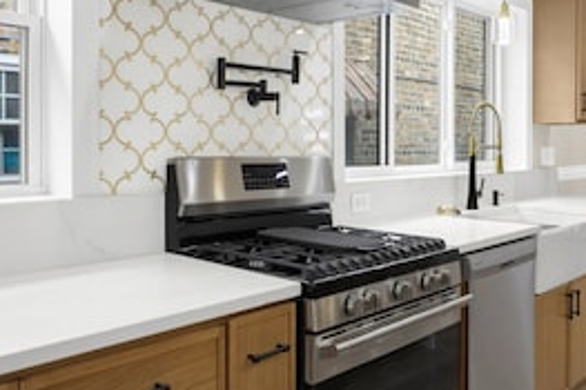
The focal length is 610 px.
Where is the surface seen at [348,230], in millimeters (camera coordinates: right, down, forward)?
(222, 131, 2318)

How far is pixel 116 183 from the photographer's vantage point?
194 cm

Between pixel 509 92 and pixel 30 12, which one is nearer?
pixel 30 12

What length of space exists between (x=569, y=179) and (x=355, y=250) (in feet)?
11.0

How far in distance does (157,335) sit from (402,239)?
100cm

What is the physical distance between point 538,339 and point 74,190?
2.02 meters

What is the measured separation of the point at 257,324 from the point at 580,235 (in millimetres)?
2080

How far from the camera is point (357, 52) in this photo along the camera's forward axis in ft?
10.1

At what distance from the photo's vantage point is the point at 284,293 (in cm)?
155

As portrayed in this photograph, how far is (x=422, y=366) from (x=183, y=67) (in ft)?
4.10

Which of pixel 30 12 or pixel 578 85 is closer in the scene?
pixel 30 12

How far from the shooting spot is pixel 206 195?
2079 mm

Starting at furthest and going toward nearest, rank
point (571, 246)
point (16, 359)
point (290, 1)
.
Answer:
1. point (571, 246)
2. point (290, 1)
3. point (16, 359)

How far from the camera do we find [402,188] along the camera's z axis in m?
3.01

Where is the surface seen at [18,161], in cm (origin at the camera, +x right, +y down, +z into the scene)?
(-80, -10, 192)

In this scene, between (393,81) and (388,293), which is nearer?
(388,293)

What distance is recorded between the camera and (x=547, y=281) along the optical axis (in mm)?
2676

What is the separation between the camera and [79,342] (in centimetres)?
120

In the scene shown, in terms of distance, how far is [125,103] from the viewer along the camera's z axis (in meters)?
1.95

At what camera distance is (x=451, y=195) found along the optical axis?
3.34 metres

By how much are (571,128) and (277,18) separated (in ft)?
10.3

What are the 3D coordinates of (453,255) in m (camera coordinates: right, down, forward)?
(0.55, 0.20, 2.04)

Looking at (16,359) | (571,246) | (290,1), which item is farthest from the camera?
(571,246)
